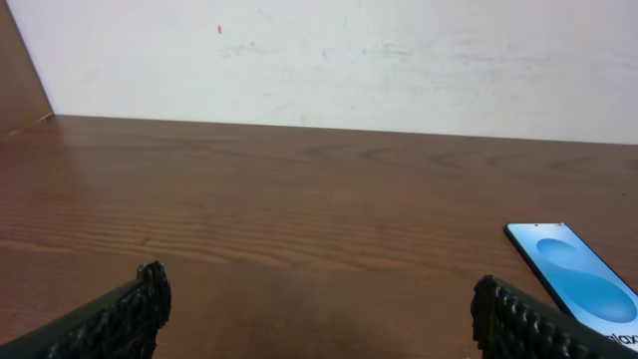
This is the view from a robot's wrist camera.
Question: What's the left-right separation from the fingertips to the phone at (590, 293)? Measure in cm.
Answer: Right 24.4 cm.

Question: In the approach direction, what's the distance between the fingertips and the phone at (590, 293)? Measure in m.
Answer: 0.145 m.

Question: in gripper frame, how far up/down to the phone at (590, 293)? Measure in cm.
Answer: Down 14.8 cm.

